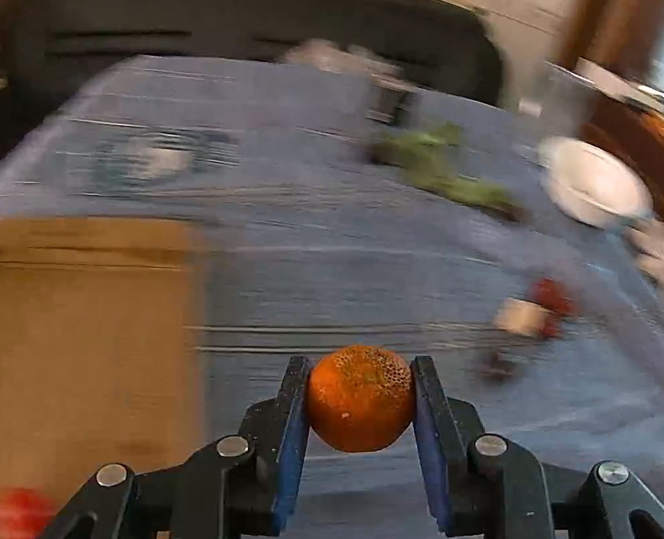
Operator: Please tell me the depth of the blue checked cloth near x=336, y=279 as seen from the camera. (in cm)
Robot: About 30 cm.
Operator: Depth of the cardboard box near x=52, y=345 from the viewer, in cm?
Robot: About 21 cm.
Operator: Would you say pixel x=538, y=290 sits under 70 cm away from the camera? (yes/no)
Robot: Yes.
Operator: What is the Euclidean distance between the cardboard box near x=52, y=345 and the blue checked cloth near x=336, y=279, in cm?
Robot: About 21 cm.
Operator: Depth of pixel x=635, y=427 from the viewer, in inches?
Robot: About 9 in.
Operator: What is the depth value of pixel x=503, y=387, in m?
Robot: About 0.26 m.
